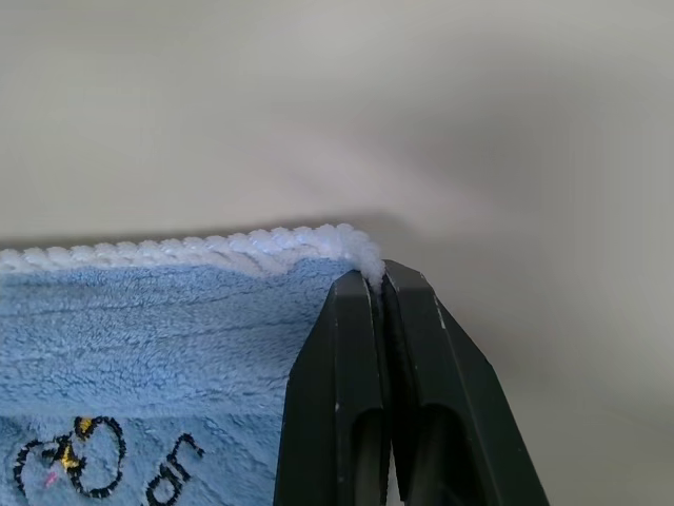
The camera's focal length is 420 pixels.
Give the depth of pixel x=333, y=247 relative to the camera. 9.7cm
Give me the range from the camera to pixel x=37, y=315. 10.4cm
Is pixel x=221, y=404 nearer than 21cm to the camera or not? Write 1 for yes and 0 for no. 1
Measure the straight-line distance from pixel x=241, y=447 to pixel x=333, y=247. 5.1cm
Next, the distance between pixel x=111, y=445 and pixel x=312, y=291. 6.3cm
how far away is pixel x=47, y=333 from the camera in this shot 10.2cm
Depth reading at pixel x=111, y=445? 10.1cm
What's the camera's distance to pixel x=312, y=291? 9.7cm
